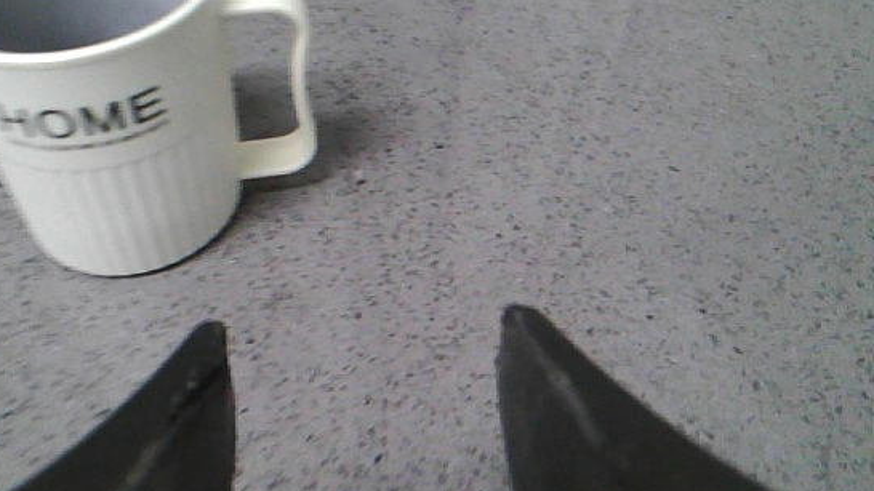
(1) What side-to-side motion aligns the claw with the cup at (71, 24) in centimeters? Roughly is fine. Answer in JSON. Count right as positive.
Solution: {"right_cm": -10}
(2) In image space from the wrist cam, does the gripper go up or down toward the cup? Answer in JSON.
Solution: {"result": "up"}
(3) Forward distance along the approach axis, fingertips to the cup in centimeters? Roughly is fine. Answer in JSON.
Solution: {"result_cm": 17}
